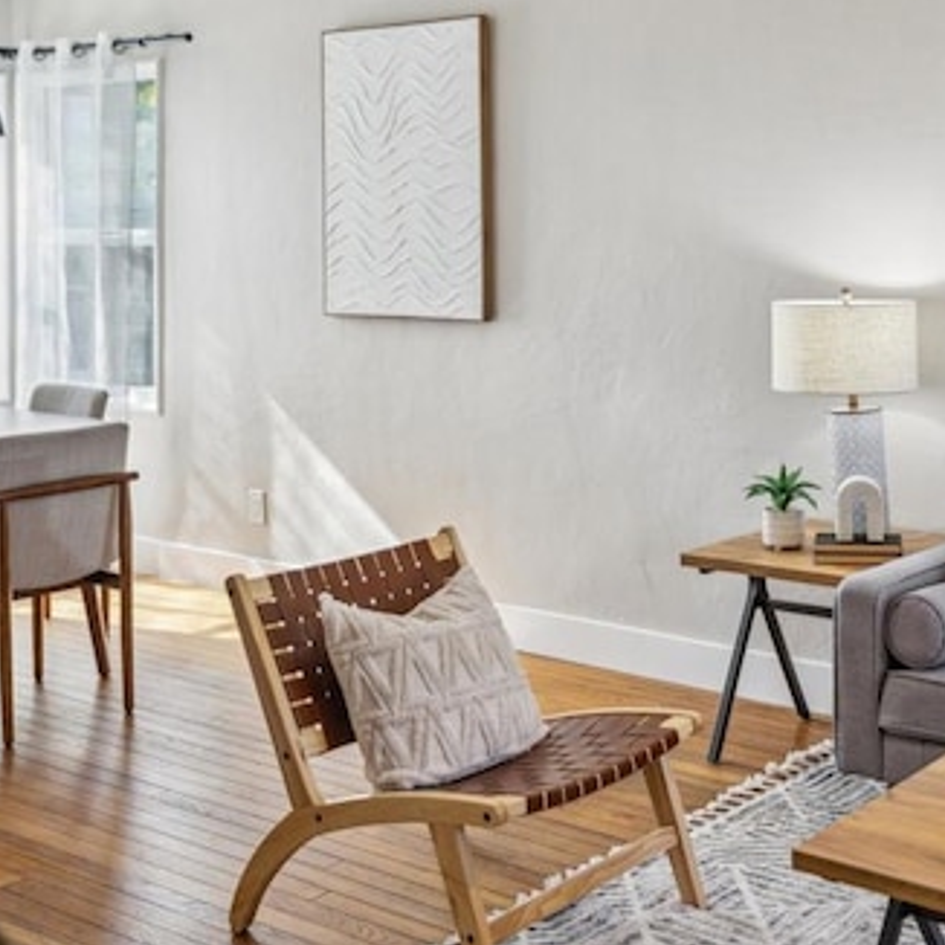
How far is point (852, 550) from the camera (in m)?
2.55
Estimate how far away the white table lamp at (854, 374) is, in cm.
258.2
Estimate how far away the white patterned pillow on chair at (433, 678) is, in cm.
188.5
